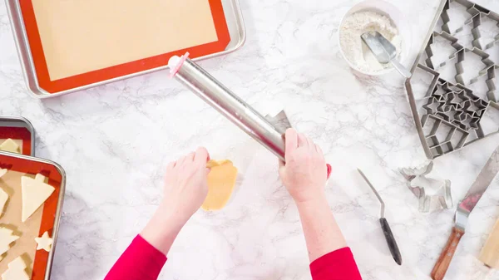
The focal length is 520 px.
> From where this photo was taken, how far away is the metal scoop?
1109 mm.
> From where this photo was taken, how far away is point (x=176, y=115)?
1152 mm.
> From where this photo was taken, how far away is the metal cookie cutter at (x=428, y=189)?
1138 mm.
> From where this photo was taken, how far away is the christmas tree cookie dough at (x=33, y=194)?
1082 mm.
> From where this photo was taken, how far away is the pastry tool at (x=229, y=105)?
980 mm.
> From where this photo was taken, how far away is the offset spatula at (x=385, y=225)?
1134 mm.
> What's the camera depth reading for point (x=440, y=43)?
1172 mm.
